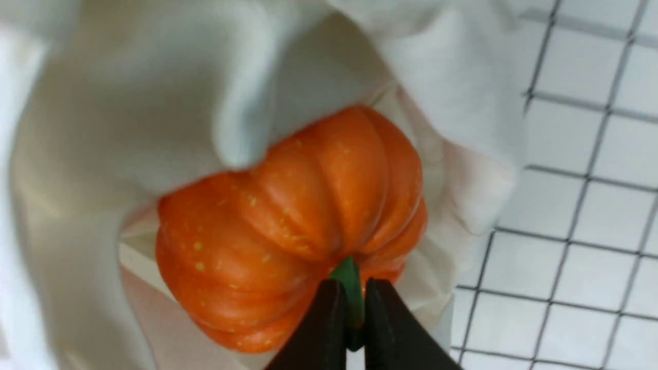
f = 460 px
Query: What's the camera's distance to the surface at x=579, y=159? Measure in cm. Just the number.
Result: 28.9
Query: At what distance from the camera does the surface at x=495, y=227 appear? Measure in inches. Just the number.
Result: 11.6
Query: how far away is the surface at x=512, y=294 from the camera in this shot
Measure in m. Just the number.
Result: 0.108
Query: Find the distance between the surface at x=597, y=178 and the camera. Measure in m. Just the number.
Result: 0.294
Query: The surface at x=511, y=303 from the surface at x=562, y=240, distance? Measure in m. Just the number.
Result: 0.226
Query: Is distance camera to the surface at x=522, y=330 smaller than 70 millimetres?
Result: No
